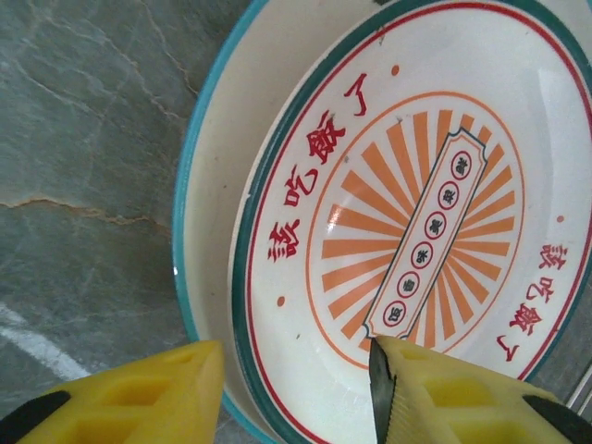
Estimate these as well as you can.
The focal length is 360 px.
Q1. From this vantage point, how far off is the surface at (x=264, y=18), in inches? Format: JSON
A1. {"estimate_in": 3.7}

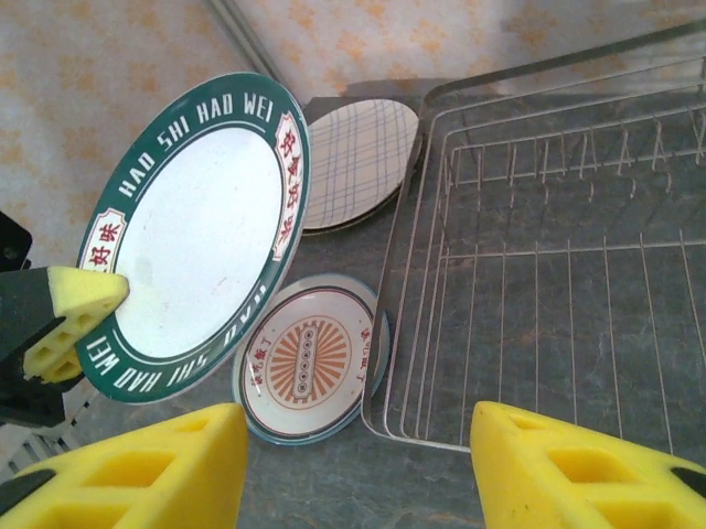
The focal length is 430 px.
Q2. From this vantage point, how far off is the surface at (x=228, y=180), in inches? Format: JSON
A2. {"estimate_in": 9.3}

